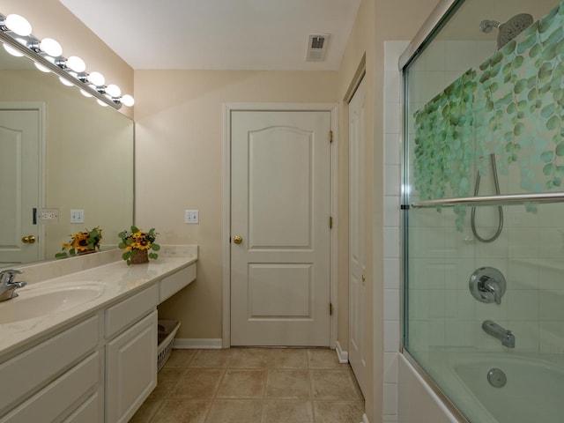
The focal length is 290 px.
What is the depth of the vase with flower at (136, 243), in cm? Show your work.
Opposite edges: (118, 245), (160, 245)
True span ≈ 30.3 cm
Span in pixels = 160 - 118 = 42 px
Distance = focal length * true span / span in pixels = 290 * 30.3 / 42 = 209.2 cm
